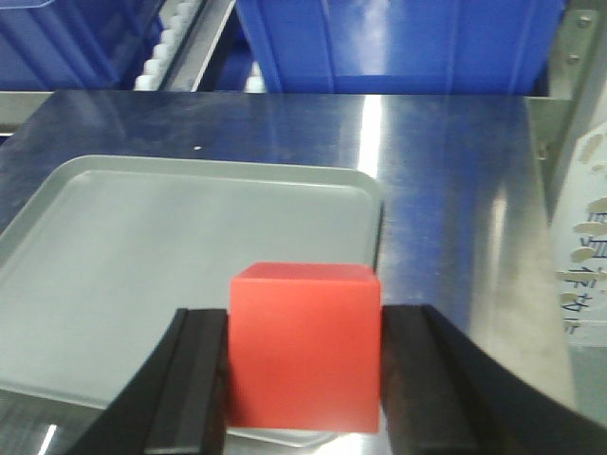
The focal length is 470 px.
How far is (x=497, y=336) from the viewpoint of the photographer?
33.0 centimetres

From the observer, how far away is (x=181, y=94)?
60.6cm

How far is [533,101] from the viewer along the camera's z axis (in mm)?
518

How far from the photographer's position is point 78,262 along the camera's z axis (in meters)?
0.442

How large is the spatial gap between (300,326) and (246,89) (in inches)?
23.27

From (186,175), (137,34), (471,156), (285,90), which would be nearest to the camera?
(471,156)

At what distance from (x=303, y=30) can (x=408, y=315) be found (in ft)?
1.461

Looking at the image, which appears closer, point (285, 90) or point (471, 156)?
point (471, 156)

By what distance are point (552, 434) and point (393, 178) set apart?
15.30 inches

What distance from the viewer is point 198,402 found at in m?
0.084

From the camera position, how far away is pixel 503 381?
0.269 ft

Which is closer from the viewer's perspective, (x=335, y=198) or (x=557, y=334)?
(x=557, y=334)

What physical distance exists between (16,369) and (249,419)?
351 mm

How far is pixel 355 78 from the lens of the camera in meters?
0.543

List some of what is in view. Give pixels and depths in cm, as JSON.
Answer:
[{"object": "small red cube", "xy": [305, 342], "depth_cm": 10.3}]

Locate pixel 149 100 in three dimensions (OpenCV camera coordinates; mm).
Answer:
(-196, -142, 607)

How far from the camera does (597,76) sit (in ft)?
1.999

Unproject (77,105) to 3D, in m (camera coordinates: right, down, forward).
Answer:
(-0.297, -0.138, 0.626)
